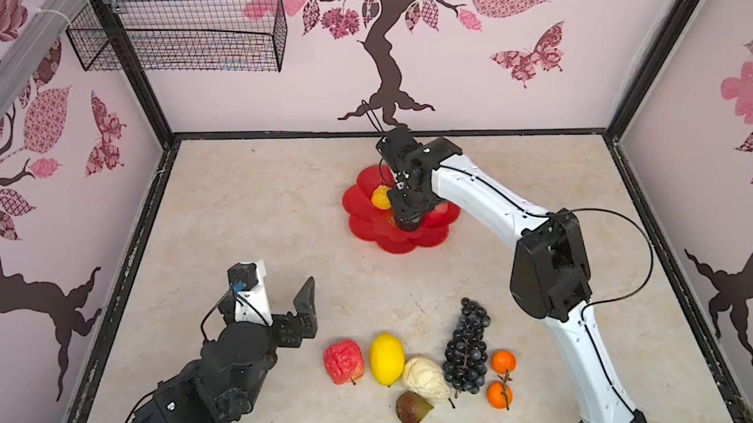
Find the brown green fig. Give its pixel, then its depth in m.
(411, 408), 0.773 m
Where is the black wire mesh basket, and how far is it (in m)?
(173, 17), 0.952 m
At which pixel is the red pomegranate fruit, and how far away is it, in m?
(345, 361), 0.807 m
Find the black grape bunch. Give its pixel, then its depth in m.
(465, 356), 0.841 m
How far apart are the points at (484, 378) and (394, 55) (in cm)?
72.0
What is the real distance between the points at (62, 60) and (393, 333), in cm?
79.3
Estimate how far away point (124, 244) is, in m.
1.082
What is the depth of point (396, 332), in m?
0.909
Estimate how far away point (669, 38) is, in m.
1.033
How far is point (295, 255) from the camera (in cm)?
101.4
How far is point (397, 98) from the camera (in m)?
1.209
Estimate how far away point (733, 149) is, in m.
0.879
